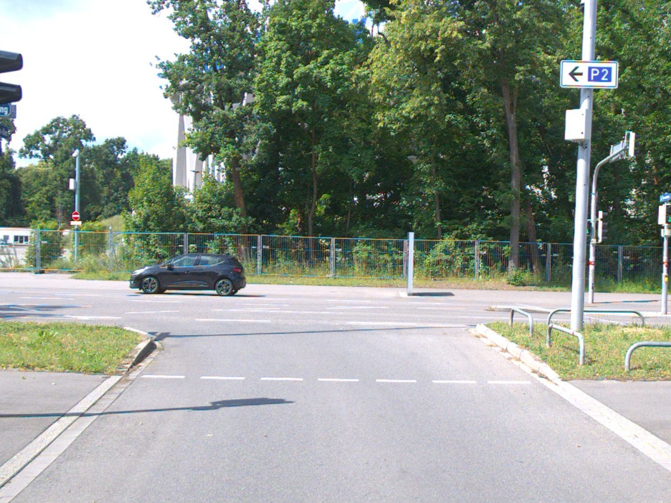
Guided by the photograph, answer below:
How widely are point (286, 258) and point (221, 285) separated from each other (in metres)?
12.7

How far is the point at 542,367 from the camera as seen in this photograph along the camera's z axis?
1115 centimetres

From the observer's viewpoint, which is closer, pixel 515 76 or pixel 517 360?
pixel 517 360

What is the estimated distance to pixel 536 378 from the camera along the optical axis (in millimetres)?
10496

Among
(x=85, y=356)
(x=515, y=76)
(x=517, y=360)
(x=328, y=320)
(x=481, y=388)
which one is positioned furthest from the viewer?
(x=515, y=76)

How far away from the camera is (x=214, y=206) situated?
44.3 metres

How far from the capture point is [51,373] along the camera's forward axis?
10.3 meters

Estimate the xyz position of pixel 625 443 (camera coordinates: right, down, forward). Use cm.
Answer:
(242, 153, 702)

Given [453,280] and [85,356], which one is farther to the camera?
[453,280]

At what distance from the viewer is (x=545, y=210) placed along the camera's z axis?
43.9 meters

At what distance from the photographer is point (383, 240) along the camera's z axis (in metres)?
42.8

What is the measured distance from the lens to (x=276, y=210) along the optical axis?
46233mm

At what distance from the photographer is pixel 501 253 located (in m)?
42.9

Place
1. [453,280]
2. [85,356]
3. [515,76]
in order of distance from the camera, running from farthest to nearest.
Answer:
[453,280], [515,76], [85,356]

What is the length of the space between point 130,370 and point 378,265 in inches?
1287

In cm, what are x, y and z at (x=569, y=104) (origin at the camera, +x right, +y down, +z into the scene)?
(1181, -706, 4272)

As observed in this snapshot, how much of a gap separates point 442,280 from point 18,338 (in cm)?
2981

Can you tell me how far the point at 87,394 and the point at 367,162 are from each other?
3367 centimetres

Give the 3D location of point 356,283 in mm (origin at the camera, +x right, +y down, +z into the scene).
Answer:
(978, 1375, 39087)

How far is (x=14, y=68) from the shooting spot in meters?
7.97

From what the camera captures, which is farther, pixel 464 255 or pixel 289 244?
pixel 289 244

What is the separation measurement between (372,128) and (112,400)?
1370 inches

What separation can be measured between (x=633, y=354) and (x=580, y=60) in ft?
18.5
